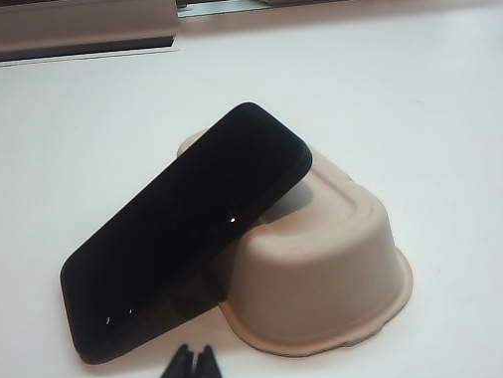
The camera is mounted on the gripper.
Prompt: The upturned beige pulp tray at pixel (323, 270): how wide?
(A) 8.8 centimeters
(B) 15.3 centimeters
(C) 26.6 centimeters
(D) 5.0 centimeters
Response: A

Prompt: Quick one: depth of the phone at pixel (179, 230)?
(A) 24.8 centimeters
(B) 46.8 centimeters
Response: A

Prompt: How far into the scene is the upturned beige pulp tray at pixel (323, 270), counting from the camera?
(A) 22.2 centimeters
(B) 32.4 centimeters
Response: A

